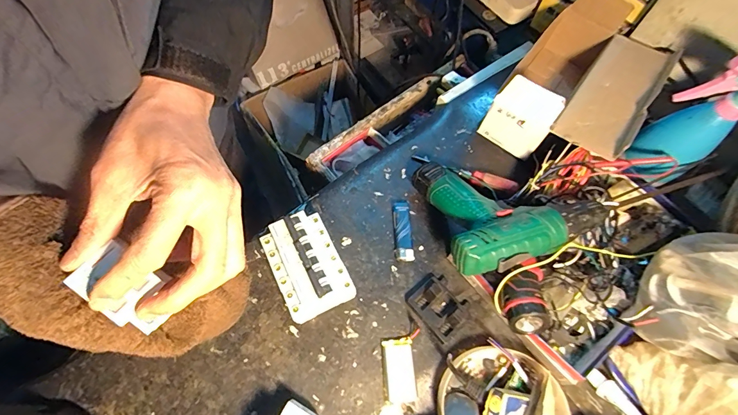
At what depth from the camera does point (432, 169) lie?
1.643 feet

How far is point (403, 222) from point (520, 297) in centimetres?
17.6

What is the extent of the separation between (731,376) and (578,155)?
276mm

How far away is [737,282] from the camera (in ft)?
1.152

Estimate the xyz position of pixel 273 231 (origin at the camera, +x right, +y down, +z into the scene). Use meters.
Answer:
(-0.111, 0.028, 0.429)

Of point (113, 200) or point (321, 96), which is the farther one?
point (321, 96)

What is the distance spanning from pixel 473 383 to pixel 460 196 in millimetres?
213

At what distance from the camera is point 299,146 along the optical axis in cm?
124.7

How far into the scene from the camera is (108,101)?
0.843 ft

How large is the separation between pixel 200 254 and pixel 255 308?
9.58 inches

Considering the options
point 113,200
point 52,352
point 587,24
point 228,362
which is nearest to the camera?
point 113,200

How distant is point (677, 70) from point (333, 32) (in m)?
0.937

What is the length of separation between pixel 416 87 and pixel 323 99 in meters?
0.645

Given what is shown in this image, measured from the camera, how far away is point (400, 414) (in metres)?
0.418

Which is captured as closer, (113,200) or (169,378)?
(113,200)

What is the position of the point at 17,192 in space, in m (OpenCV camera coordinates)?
(-0.242, -0.010, 0.255)

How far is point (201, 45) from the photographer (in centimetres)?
26.5

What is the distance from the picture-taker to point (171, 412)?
412mm

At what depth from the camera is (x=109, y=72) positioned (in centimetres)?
24.1

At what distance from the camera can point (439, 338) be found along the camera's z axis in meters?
0.441

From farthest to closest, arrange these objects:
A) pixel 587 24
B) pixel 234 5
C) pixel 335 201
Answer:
pixel 587 24, pixel 335 201, pixel 234 5

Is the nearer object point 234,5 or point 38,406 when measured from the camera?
point 234,5

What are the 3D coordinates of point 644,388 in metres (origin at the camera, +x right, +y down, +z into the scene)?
(0.291, 0.191, 0.390)
